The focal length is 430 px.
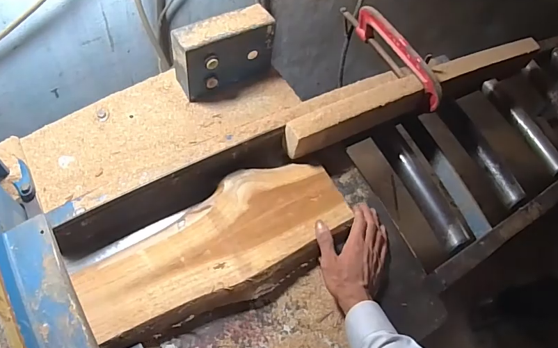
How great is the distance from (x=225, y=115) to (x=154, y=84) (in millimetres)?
160

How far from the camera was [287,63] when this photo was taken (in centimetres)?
145.4

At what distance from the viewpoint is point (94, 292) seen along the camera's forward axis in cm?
56.6

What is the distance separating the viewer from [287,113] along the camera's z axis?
2.561ft

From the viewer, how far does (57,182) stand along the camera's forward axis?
0.69 metres

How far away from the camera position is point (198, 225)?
0.65m

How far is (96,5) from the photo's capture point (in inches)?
33.08

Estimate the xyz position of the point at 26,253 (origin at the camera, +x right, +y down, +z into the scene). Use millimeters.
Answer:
(-319, 94, 469)

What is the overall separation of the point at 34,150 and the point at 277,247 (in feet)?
1.60

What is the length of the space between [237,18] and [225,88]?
0.14 meters

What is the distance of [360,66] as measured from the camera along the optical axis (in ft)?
6.27

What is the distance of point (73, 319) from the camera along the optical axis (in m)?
0.44

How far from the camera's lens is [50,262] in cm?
47.0

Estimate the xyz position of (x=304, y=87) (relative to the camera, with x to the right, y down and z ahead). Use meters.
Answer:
(0.105, -0.338, 1.656)

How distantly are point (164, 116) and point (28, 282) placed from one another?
42.1 centimetres

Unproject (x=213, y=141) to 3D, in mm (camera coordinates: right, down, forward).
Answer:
(-113, -58, 743)
